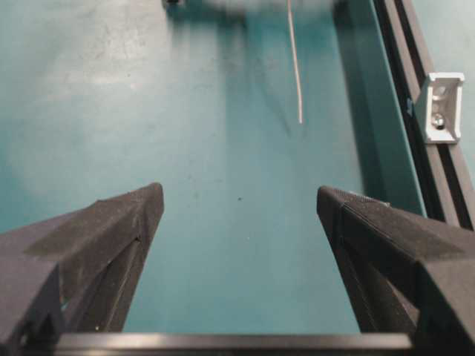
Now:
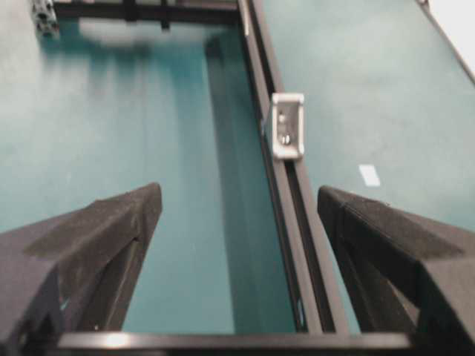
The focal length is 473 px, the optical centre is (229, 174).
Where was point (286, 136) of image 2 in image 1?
[439, 118]
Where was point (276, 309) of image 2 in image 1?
hidden
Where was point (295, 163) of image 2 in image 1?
[450, 148]
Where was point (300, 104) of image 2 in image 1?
[459, 84]
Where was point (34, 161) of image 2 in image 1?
[173, 139]
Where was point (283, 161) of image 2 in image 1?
[437, 145]
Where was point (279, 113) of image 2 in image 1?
[433, 94]
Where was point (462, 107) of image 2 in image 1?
out of view
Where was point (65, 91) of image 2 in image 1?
[195, 64]
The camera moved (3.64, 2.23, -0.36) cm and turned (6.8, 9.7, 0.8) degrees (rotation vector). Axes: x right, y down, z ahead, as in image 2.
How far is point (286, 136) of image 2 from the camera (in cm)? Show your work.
Match in image 1: (439, 118)
Lens distortion: small
Corrected for the turn = (439, 118) rotated by (-6.8, -9.7, -0.8) degrees = (348, 174)
Shift in x = 348 - 286 = 62 px
Pixels from centre = 348 - 229 = 119 px
Depth = (focal length * move right - pixels from centre * move ahead) / shift = (473 * 3.64 - 119 * (-0.36)) / 62 = (1721.72 - (-42.84)) / 62 = 1764.56 / 62 = 28.5 cm
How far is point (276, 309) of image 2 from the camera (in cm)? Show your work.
Match in image 1: hidden, so can't triangulate
Depth ≈ 25.2 cm
